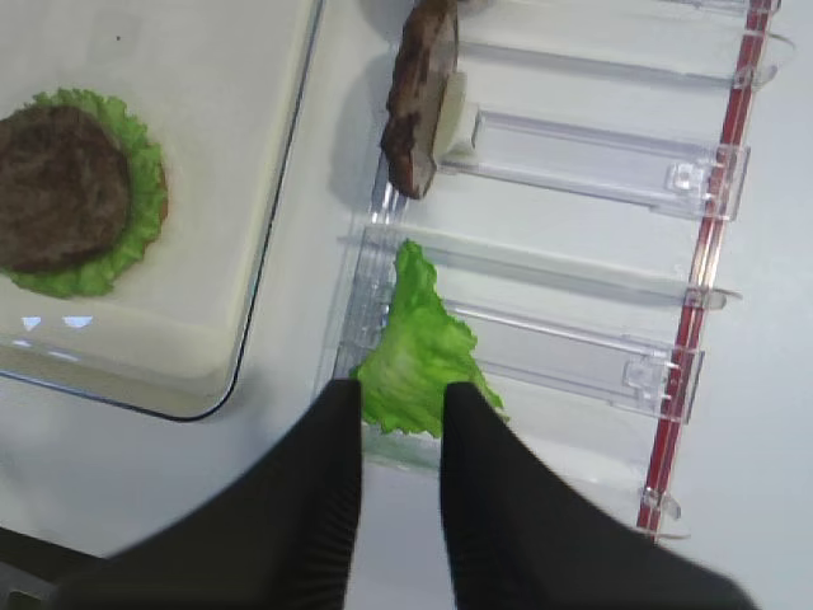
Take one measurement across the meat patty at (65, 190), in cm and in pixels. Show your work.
Actual span ≈ 8.4 cm
Opposite edges: (65, 107), (65, 268)
Span in the image = 268 − 107 = 161 px
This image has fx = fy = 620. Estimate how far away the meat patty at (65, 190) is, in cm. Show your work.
Distance from the camera = focal length × actual span / span in the image = 620 × 8.4 / 161 = 32.3 cm
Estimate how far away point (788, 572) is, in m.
0.309
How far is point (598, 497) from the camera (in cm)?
32.2
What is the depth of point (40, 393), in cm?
36.5
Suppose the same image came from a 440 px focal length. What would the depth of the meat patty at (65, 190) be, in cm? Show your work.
Distance from the camera = focal length × actual span / span in the image = 440 × 8.4 / 161 = 23.0 cm
